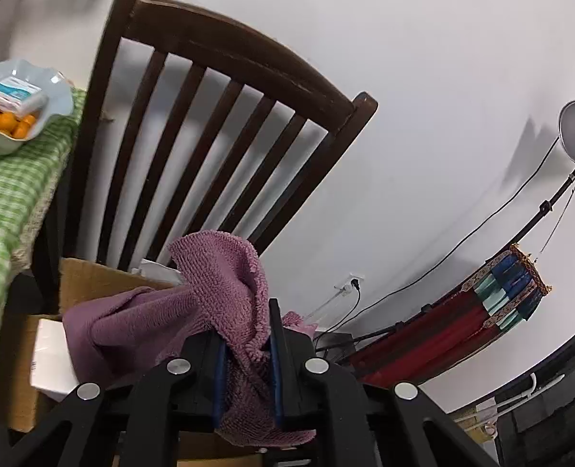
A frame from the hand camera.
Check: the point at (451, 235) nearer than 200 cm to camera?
Yes.

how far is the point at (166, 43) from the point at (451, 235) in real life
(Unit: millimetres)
1038

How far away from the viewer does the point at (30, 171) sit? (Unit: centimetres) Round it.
22

